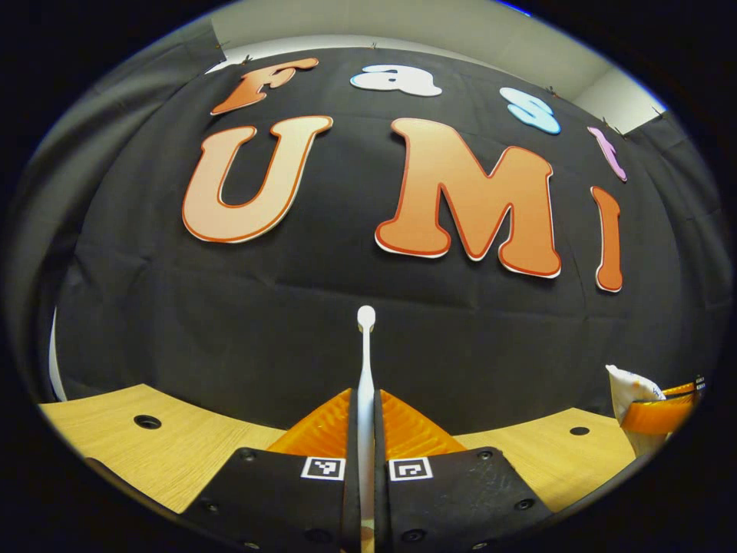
the spot at (466, 322) depth value: 16 inches
the spot at (269, 368) depth estimate: 15 inches
Euclidean the spot at (320, 255)–the spot at (340, 131): 12 inches
real distance the spot at (557, 328) to the spot at (269, 368): 23 inches
range the spot at (287, 206) to the spot at (269, 183): 3 inches
the spot at (340, 131) observed depth: 16 inches
